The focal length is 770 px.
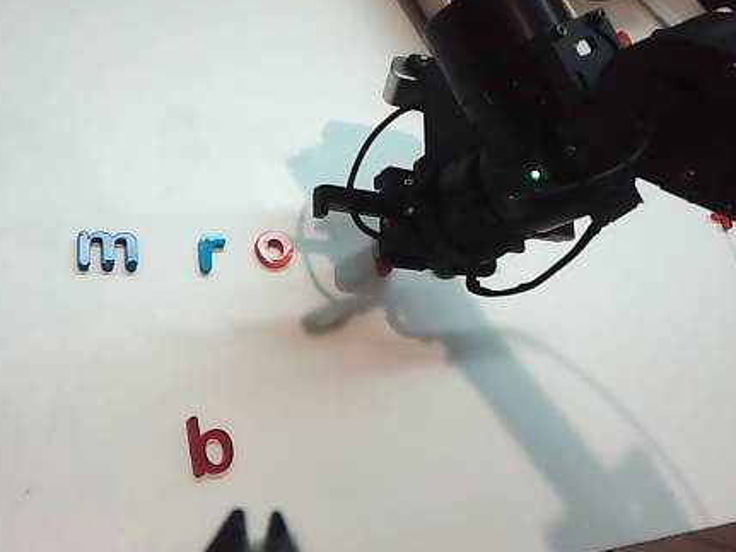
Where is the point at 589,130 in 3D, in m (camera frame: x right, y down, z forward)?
(0.086, -0.057, 0.304)

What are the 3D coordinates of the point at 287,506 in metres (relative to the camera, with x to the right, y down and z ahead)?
(-0.045, 0.128, 0.438)

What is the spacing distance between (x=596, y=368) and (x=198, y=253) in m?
0.29

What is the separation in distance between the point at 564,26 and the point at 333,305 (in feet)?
0.78

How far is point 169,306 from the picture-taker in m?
0.46

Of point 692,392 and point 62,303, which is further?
point 692,392

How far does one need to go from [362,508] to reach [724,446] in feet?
0.96

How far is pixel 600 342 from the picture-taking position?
0.58m

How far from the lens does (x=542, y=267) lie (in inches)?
23.11

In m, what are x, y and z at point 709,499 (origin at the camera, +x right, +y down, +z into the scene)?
(0.235, 0.154, 0.561)

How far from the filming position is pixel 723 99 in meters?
0.27

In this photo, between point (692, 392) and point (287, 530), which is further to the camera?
point (692, 392)

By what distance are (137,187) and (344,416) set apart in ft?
0.63

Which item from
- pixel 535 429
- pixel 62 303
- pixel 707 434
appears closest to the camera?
pixel 62 303

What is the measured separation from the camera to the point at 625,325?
0.60m

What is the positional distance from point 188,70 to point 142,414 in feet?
0.79

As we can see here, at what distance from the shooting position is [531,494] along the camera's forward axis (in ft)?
1.66

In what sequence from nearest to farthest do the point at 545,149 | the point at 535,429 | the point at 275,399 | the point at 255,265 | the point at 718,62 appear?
the point at 718,62
the point at 545,149
the point at 275,399
the point at 255,265
the point at 535,429

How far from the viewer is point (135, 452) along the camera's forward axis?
16.37 inches

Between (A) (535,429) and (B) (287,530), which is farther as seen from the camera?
(A) (535,429)

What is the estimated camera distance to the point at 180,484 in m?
0.42

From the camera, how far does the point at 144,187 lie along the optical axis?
479 mm

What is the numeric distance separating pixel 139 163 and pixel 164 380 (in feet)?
0.47
